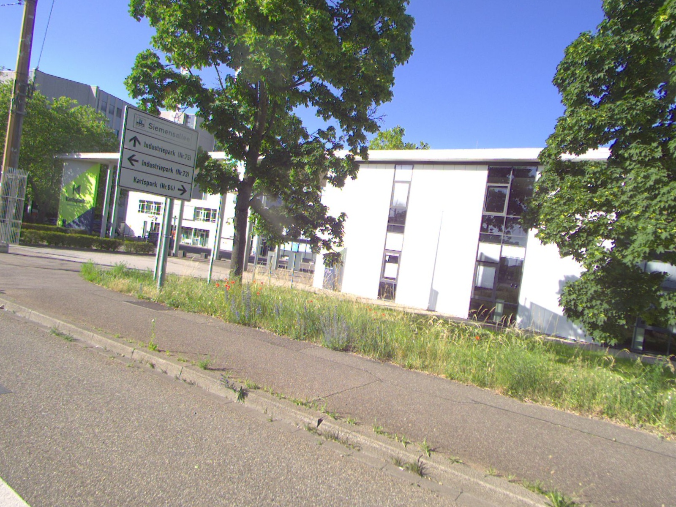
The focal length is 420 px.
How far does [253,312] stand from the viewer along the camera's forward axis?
8.40 m

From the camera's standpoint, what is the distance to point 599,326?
852 cm

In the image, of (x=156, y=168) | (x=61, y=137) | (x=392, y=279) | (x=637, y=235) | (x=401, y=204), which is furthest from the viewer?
(x=61, y=137)

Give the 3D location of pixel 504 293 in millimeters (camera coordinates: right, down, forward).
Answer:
(10910, 2500, 26511)

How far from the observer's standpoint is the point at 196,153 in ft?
37.0

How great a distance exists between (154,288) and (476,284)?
577 inches

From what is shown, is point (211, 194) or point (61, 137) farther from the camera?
point (61, 137)

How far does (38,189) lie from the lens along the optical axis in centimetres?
4949

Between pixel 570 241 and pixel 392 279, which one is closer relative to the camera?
pixel 570 241

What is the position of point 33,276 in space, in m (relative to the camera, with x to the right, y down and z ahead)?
(-8.60, 0.64, 12.43)

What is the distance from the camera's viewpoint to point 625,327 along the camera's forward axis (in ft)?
24.5

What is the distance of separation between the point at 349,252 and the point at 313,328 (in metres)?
18.0

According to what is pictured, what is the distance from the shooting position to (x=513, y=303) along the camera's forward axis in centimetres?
2270

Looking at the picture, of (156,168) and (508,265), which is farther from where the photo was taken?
(508,265)

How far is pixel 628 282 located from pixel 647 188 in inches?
73.2

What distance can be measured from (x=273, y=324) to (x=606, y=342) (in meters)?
6.45

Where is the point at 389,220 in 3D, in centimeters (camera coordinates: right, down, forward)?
(299, -184, 2392)

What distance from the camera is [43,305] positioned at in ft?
25.8

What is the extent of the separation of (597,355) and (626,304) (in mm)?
7183

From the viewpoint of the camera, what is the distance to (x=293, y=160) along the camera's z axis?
12.6m

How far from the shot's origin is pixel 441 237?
2196 centimetres

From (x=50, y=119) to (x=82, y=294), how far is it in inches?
1870

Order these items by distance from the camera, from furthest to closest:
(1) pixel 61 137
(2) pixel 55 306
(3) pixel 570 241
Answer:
1. (1) pixel 61 137
2. (3) pixel 570 241
3. (2) pixel 55 306
